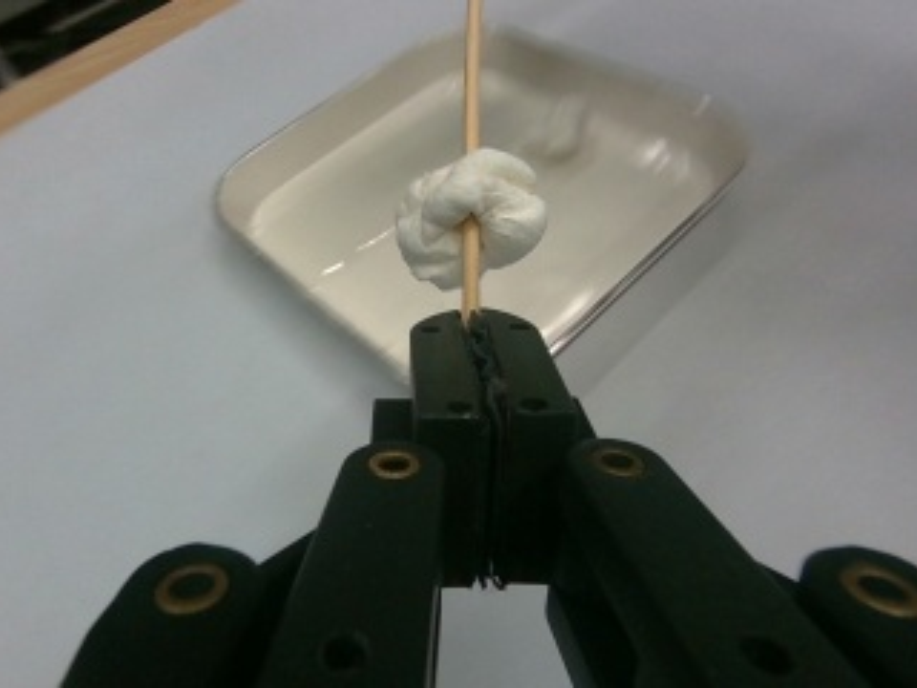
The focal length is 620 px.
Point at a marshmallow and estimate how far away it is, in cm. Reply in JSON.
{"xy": [479, 187], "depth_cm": 13.7}
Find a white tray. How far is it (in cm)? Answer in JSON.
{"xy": [313, 187], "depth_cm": 25.6}
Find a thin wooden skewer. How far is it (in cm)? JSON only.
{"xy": [471, 233], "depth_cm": 14.2}
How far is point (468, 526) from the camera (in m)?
0.080
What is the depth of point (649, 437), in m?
0.172
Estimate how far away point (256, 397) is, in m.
0.203
